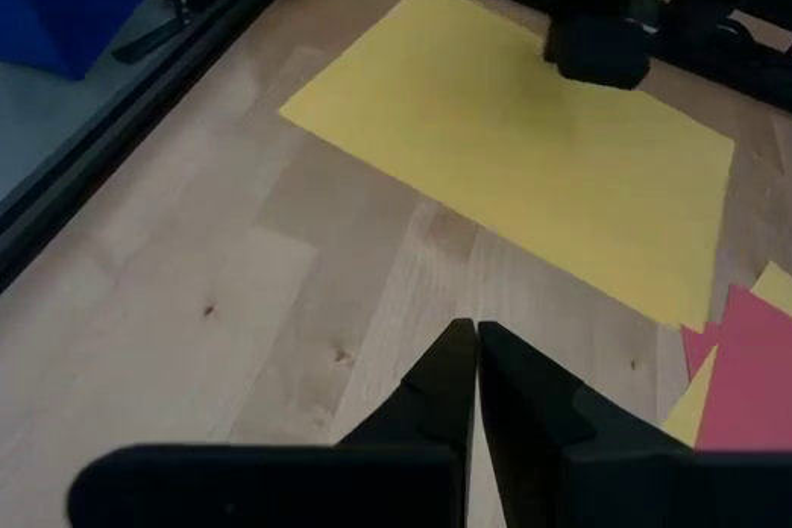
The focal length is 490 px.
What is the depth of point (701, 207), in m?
0.390
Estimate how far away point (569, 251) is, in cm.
33.2
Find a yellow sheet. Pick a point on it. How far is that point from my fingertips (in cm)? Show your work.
Where the fingertips would meet: pixel (474, 345), depth: about 11.0 cm
Yellow sheet: pixel (565, 161), depth: about 38.0 cm
Forward = object depth - fingertip depth = 38.0 - 11.0 = 27.0 cm
Right of the fingertips: about 9.6 cm
Down from the fingertips: about -9.5 cm
Total distance = sqrt(forward^2 + right^2 + down^2) = sqrt(27.0^2 + 9.6^2 + (-9.5)^2) = 30.2 cm
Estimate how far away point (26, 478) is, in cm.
19.9
